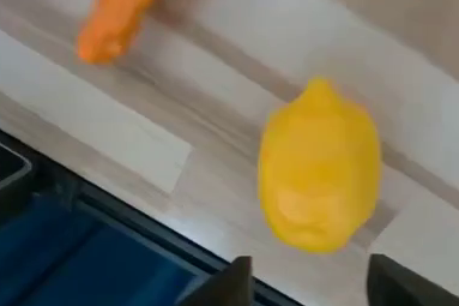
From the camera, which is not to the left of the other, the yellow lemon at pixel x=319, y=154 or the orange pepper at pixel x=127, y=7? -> the yellow lemon
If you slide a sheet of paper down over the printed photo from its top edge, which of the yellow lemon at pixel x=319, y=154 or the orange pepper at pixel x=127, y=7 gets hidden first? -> the orange pepper
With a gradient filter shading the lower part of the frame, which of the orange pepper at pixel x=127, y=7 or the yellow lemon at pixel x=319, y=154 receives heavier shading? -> the yellow lemon
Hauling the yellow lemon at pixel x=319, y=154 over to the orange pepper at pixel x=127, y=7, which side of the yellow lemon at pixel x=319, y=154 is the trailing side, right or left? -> right
